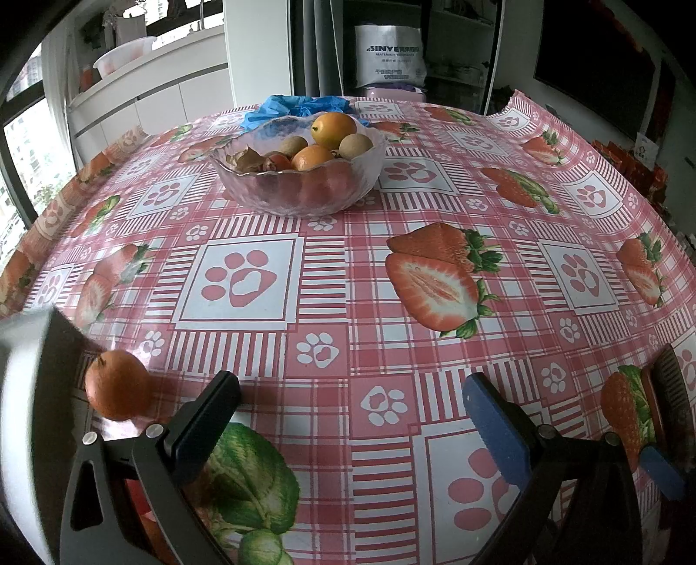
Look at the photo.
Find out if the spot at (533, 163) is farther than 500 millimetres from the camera Nope
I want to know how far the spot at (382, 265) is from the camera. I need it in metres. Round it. 0.16 metres from the camera.
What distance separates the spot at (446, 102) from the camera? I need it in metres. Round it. About 1.23 metres from the camera.
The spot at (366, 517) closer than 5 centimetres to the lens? Nope
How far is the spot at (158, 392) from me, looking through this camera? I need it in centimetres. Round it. 11 centimetres from the camera.
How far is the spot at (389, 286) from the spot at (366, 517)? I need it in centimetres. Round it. About 12 centimetres.
